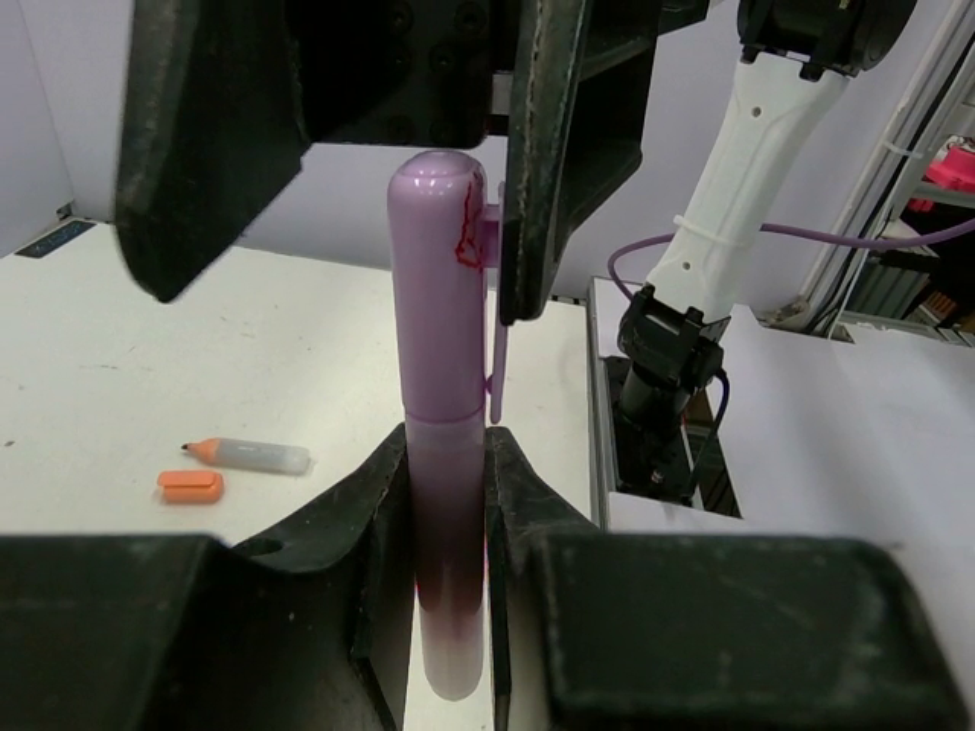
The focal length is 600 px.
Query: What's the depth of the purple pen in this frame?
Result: 4 in from the camera.
